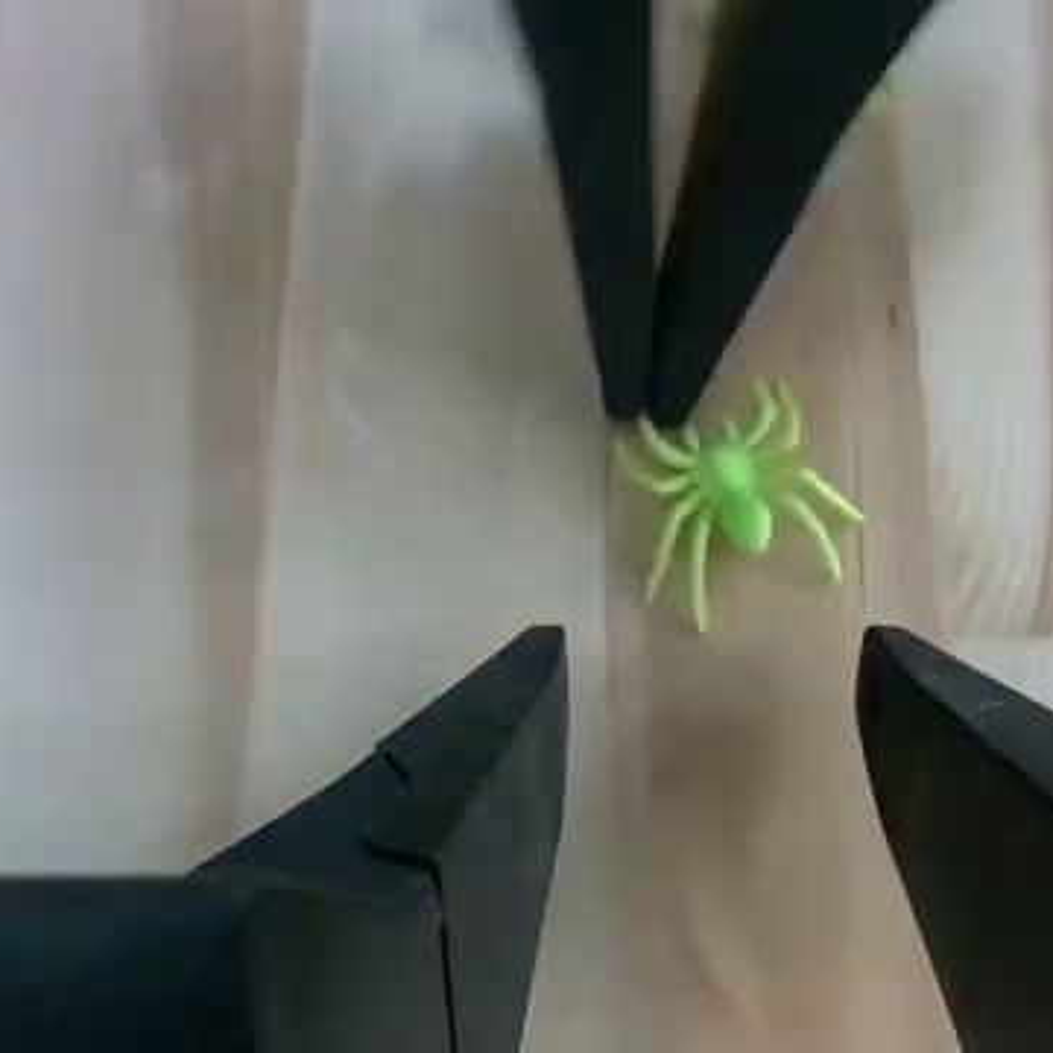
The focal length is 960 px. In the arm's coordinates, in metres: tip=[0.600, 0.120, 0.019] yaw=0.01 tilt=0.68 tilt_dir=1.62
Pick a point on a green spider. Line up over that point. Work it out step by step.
Green spider: at (732, 478)
Where the gripper would land: (733, 705)
Offset right in the image ≈ 0.000 m
Offset up in the image ≈ 0.030 m
Image right, in the arm's axes = (cos(yaw), sin(yaw)) = (cos(0.01), sin(0.01)) = (1.000, 0.010)
Image up, in the arm's axes = (-sin(yaw), cos(yaw)) = (-0.010, 1.000)
Move = offset right × image right + offset up × image up = 0.000 × (1.000, 0.010) + 0.030 × (-0.010, 1.000) = (0.000, 0.030) m
New position = tip + move = (0.600, 0.120) + (0.000, 0.030) = (0.600, 0.150) m
Distance to move = √(0.000² + 0.030²) = 0.030 m
Lined up to begin with (within 0.02 m)? 0.030 ≥ 0.02, so no
